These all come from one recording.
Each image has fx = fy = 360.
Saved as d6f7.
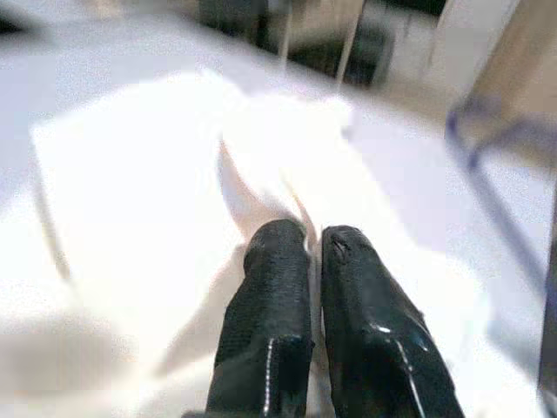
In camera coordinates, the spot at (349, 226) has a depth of 3.5 inches.
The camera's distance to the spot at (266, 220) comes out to 4.2 inches.
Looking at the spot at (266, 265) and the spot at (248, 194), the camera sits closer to the spot at (266, 265).
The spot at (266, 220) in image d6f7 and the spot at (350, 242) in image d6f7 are 1.3 inches apart.
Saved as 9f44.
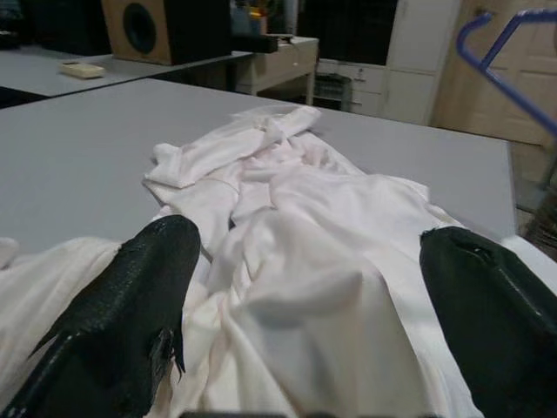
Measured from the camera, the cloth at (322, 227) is 6.7 inches away.
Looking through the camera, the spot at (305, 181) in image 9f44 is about 8.7 inches away.
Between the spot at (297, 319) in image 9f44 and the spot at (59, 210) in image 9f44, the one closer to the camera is the spot at (297, 319) in image 9f44.
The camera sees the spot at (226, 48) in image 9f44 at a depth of 39.5 inches.
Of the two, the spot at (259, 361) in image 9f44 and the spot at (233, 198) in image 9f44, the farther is the spot at (233, 198) in image 9f44.
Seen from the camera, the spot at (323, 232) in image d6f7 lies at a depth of 3.6 inches.
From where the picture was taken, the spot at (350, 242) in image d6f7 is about 3.2 inches away.
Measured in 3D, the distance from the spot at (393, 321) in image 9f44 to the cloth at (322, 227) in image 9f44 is 2.6 inches.
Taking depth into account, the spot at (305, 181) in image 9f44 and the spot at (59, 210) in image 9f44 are 8.8 inches apart.
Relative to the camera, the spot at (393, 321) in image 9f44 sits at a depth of 4.4 inches.
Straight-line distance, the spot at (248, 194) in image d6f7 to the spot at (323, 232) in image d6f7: 1.2 inches.
